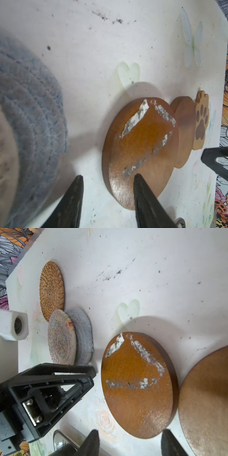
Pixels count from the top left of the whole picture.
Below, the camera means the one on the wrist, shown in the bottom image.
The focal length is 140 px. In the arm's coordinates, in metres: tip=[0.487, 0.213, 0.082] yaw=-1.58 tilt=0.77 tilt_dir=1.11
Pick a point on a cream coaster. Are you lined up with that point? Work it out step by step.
Cream coaster: at (61, 337)
Spot straight below the gripper: (164, 406)
Error right in the picture ≈ -0.204 m
Error up in the picture ≈ 0.059 m
Picture right, in the arm's axes = (cos(yaw), sin(yaw)) = (cos(-1.58), sin(-1.58)) = (-0.009, -1.000)
Picture up, in the arm's axes = (-sin(yaw), cos(yaw)) = (1.000, -0.009)
Move = error right × picture right + error up × picture up = -0.204 × (-0.009, -1.000) + 0.059 × (1.000, -0.009) = (0.061, 0.203) m
Target = tip + move = (0.487, 0.213) + (0.061, 0.203) = (0.548, 0.416) m
Distance to move = √(0.061² + 0.203²) = 0.212 m
Lined up (within 0.02 m)? 0.212 ≥ 0.02, so no
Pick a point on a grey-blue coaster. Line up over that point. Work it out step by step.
Grey-blue coaster: at (83, 334)
Spot straight below the gripper: (164, 406)
Error right in the picture ≈ -0.143 m
Error up in the picture ≈ 0.064 m
Picture right, in the arm's axes = (cos(yaw), sin(yaw)) = (cos(-1.58), sin(-1.58)) = (-0.009, -1.000)
Picture up, in the arm's axes = (-sin(yaw), cos(yaw)) = (1.000, -0.009)
Move = error right × picture right + error up × picture up = -0.143 × (-0.009, -1.000) + 0.064 × (1.000, -0.009) = (0.065, 0.142) m
Target = tip + move = (0.487, 0.213) + (0.065, 0.142) = (0.552, 0.355) m
Distance to move = √(0.065² + 0.142²) = 0.156 m
Lined up already (within 0.02 m)? 0.156 ≥ 0.02, so no
